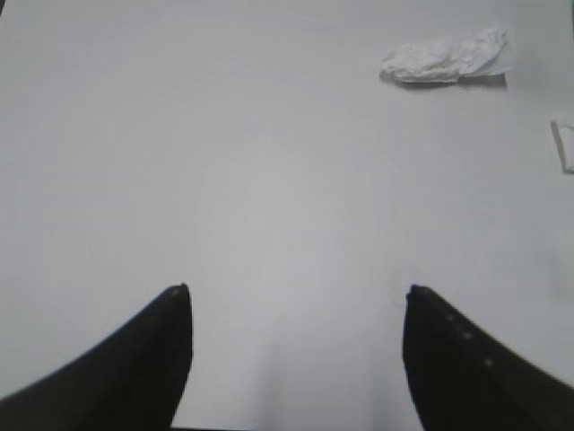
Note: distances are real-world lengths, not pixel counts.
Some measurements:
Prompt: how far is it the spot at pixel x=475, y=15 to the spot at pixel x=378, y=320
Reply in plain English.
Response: 287 mm or so.

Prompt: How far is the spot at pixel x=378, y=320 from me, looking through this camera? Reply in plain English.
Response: Depth: 308 mm.

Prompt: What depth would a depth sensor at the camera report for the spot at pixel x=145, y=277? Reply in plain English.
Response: 321 mm from the camera.

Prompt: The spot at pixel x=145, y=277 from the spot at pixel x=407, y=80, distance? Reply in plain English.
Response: I'd say 259 mm.

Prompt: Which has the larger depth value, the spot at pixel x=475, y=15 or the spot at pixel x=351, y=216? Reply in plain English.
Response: The spot at pixel x=475, y=15, it's more distant.

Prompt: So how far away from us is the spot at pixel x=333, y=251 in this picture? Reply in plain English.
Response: Somewhere near 325 mm.

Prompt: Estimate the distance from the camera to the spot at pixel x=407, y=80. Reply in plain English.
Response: The camera is 366 mm from the spot at pixel x=407, y=80.

